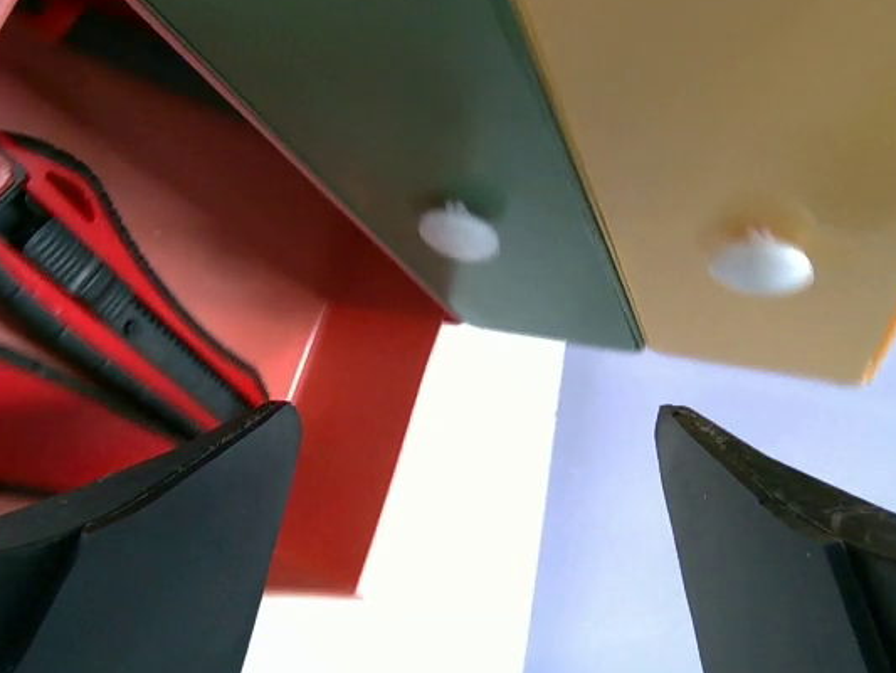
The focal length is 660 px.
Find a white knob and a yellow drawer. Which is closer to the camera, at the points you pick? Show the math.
White knob: at (461, 236), depth ≈ 16.7 cm
Yellow drawer: at (816, 90), depth ≈ 10.1 cm
Compare the depths: 10.1 < 16.7
Answer: yellow drawer
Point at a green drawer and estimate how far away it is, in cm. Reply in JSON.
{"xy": [374, 47], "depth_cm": 11.5}
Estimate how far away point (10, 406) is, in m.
0.17
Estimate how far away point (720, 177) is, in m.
0.13
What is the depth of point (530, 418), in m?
0.57
